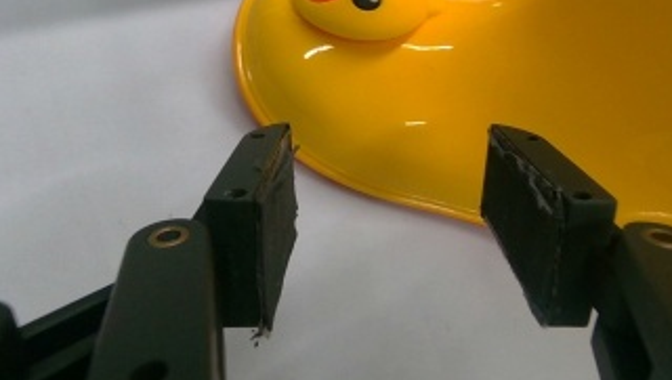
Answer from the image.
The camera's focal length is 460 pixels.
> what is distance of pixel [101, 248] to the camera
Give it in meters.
0.133 m
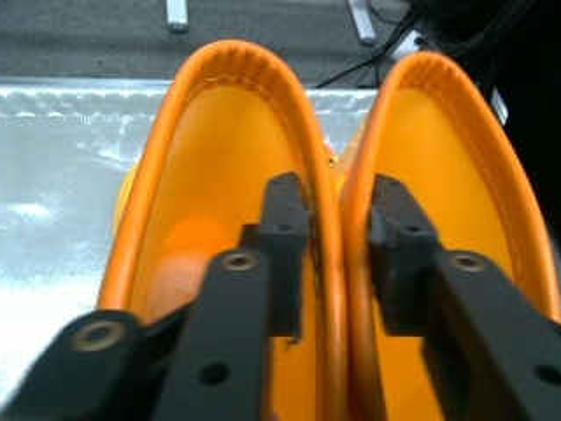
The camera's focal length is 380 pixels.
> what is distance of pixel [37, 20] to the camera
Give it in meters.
1.257 m
